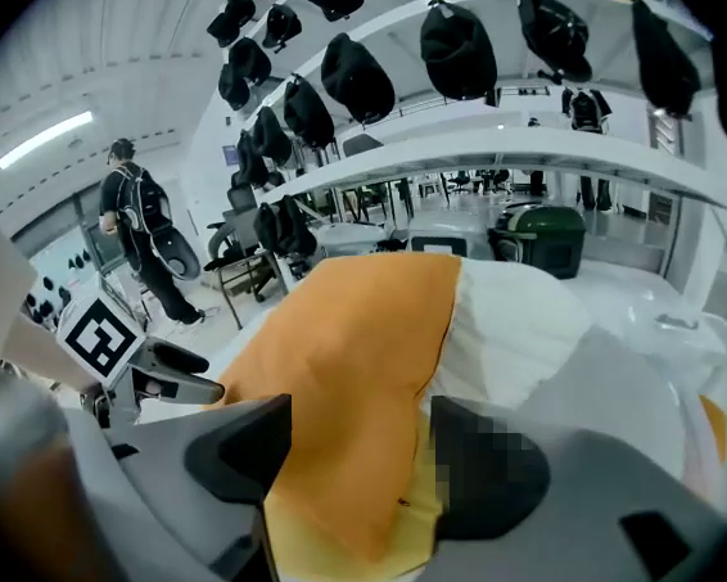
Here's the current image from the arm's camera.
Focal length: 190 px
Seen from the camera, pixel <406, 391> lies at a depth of 22 centimetres.
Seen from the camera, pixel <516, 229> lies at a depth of 56 centimetres.
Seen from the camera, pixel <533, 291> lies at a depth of 28 centimetres.
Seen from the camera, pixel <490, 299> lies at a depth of 33 centimetres.
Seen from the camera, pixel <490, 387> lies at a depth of 26 centimetres.
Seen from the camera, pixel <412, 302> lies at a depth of 31 centimetres.
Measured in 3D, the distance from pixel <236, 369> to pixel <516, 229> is 86 centimetres.
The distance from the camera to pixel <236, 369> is 27 centimetres.
